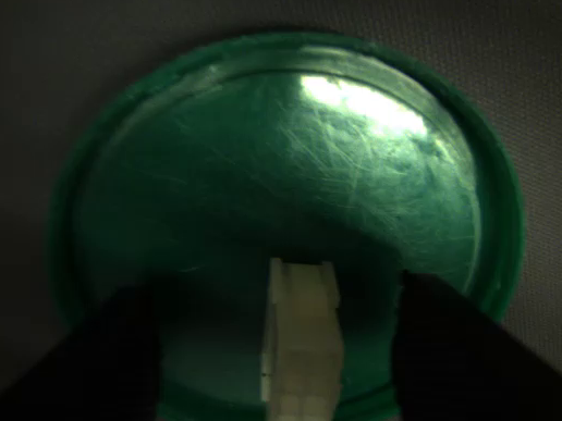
camera range to the surface at (x=361, y=381) (millimeters) ... 144
depth of the surface at (x=438, y=19) (millimeters) ... 114
the surface at (x=393, y=265) camera depth (millimeters) ... 132
the surface at (x=399, y=261) z-depth (millimeters) ... 132
